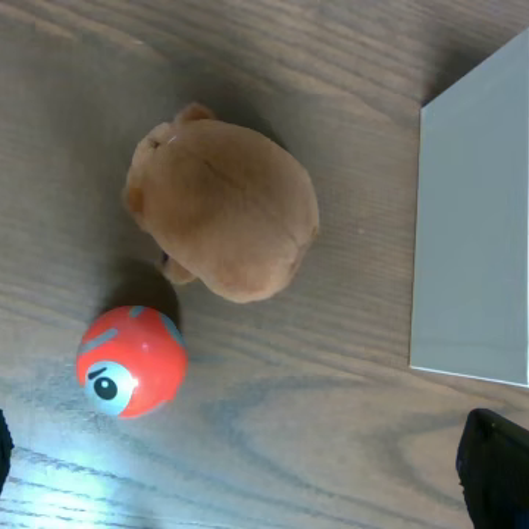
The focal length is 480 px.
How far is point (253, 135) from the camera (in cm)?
24.2
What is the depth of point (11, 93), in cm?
29.5
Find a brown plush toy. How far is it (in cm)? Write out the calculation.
Pixel: (218, 196)
Endpoints: (130, 166), (305, 250)
Apparent size = sqrt((305 - 130)^2 + (250 - 166)^2) = 194 px
Real size: about 10.2 cm
Distance from the camera = focal length * real size / apparent size = 480 * 10.2 / 194 = 25.2 cm
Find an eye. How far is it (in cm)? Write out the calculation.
Pixel: (110, 381)
Endpoints: (90, 367), (127, 404)
Apparent size = sqrt((127 - 90)^2 + (404 - 367)^2) = 52 px
Real size: about 2.5 cm
Distance from the camera = focal length * real size / apparent size = 480 * 2.5 / 52 = 23.1 cm
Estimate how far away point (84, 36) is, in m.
0.307
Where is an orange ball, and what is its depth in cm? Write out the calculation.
Pixel: (132, 357)
Endpoints: (104, 313), (156, 407)
Apparent size = sqrt((156 - 104)^2 + (407 - 313)^2) = 107 px
Real size: about 5.5 cm
Distance from the camera = focal length * real size / apparent size = 480 * 5.5 / 107 = 24.7 cm
